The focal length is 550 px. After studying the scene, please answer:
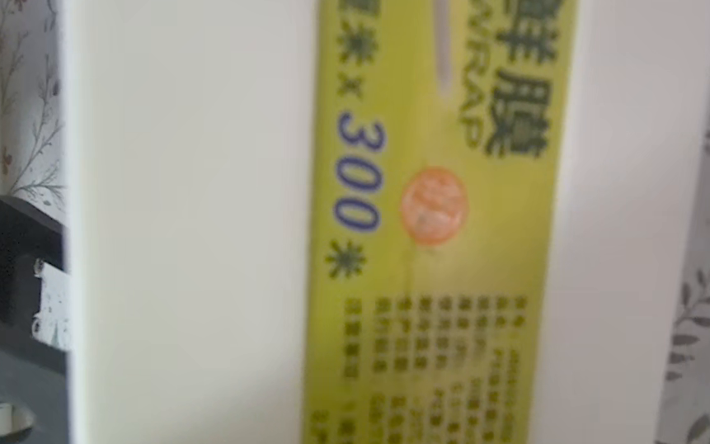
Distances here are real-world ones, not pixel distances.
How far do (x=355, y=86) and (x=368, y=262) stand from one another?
0.017 m

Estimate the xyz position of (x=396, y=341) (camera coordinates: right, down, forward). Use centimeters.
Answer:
(0.5, 1.3, 6.1)

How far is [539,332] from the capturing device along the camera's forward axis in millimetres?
67

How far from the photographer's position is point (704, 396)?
0.389 ft

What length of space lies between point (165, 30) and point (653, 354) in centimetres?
6.9

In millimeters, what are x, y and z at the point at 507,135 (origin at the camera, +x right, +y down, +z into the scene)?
(17, -9, 63)

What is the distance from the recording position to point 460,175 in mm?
62

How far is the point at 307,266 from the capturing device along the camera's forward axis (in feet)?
0.191

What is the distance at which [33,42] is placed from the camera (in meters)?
0.287

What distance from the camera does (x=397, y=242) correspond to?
61 millimetres

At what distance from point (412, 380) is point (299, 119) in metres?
0.030

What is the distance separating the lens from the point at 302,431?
5.9 centimetres

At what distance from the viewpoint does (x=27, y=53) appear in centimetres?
29.0

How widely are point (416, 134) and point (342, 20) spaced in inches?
0.51

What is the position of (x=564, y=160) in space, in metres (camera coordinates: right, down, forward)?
(0.025, -0.007, 0.065)

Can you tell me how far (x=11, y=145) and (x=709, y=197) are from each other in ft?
1.017

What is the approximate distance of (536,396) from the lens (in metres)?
0.067
